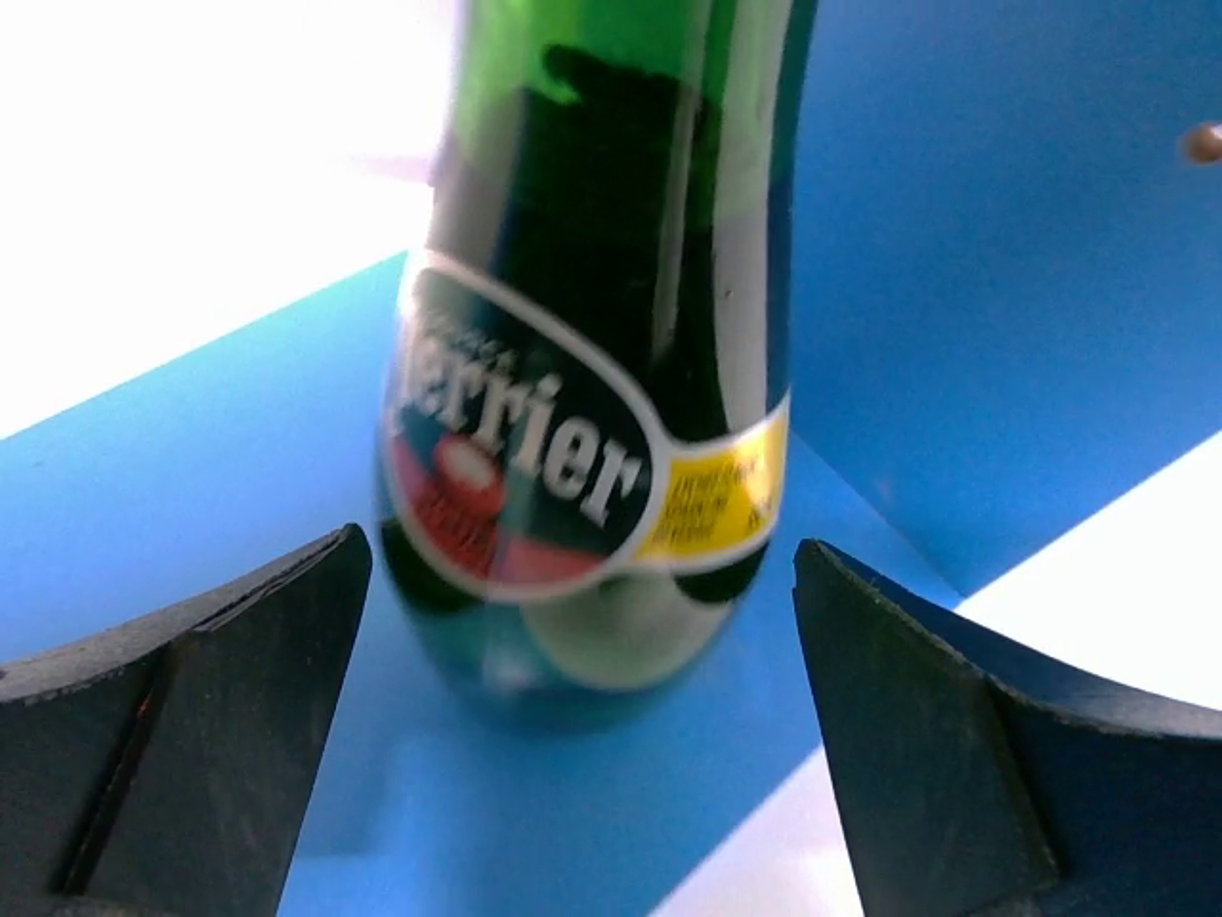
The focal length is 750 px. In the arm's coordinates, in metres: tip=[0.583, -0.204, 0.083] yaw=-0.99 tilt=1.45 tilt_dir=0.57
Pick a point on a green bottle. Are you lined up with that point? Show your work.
Green bottle: pixel (545, 478)
Spot straight below the gripper: (560, 641)
Error right in the image: about -0.008 m
Error up in the image: about -0.020 m, after correcting for the viewing angle (in raw pixels, the point is above the landing spot)
Image right, in the arm's axes = (cos(yaw), sin(yaw)) = (cos(-0.99), sin(-0.99)) = (0.549, -0.836)
Image up, in the arm's axes = (-sin(yaw), cos(yaw)) = (0.836, 0.549)
Move = error right * image right + error up * image up = -0.008 * (0.549, -0.836) + (-0.020) * (0.836, 0.549) = (-0.021, -0.004) m
New position = tip + move = (0.583, -0.204) + (-0.021, -0.004) = (0.562, -0.208) m
Length of the move = sqrt((-0.021)^2 + (-0.004)^2) = 0.021 m
Lined up (within 0.02 m)? 0.021 >= 0.02, so no
